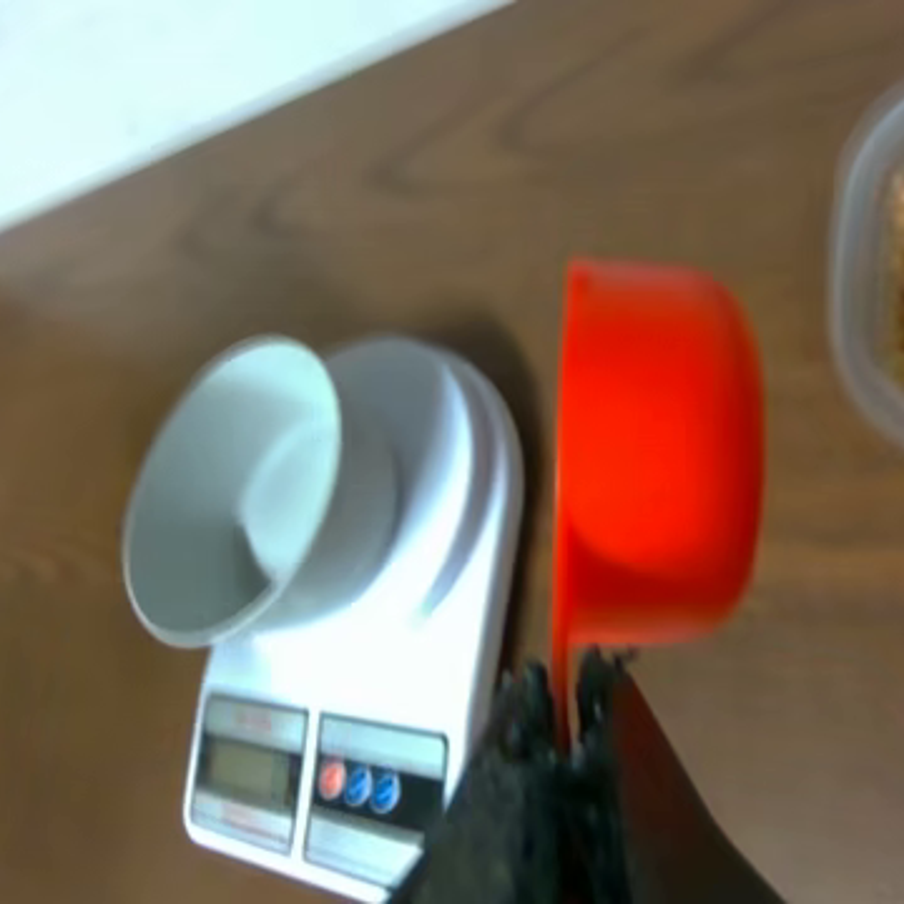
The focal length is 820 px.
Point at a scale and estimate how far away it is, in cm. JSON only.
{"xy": [342, 711], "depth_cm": 31.8}
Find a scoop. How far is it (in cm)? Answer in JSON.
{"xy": [661, 400], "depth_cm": 9.2}
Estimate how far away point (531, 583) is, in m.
0.32
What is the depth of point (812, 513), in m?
0.27
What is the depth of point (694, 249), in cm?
33.5
